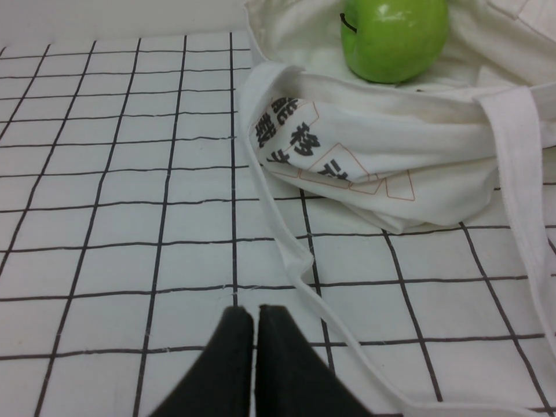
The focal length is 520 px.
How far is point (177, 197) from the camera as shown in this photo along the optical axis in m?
0.354

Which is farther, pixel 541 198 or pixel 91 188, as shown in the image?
pixel 91 188

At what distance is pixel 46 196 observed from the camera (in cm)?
35.2

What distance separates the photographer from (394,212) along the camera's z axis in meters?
0.314

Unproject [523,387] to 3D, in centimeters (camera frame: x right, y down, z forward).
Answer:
(11.5, 8.4, 25.4)

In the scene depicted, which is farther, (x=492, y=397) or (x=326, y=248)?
(x=326, y=248)

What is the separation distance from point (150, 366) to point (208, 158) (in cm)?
17.5

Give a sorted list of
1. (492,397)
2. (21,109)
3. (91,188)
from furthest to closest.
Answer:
(21,109) → (91,188) → (492,397)

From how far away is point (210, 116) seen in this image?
43.3cm

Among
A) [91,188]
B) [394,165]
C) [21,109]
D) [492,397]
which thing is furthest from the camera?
[21,109]

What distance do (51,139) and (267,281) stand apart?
0.224m

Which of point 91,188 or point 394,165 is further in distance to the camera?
point 91,188

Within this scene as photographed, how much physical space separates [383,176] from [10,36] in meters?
0.430

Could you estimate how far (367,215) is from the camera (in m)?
0.336

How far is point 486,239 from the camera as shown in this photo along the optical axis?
327mm

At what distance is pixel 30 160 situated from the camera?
0.383m

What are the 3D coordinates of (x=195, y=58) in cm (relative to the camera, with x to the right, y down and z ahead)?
(-8.1, -14.8, 51.3)

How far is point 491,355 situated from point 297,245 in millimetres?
115

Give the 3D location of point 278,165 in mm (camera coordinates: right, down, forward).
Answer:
(0, -27, 329)

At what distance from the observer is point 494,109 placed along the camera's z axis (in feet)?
0.851

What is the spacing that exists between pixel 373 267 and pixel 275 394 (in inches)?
9.21

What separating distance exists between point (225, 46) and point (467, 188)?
1.024 ft

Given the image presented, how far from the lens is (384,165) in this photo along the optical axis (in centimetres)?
29.2
